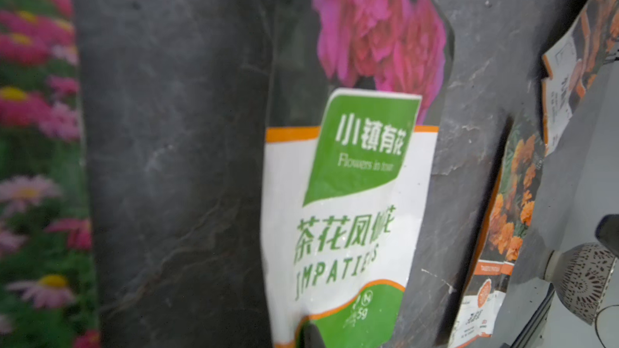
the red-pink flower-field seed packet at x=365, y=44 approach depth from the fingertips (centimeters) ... 2
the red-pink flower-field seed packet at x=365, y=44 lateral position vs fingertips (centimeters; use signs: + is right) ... 2
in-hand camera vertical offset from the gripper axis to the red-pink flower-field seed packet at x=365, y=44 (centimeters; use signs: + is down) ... -9
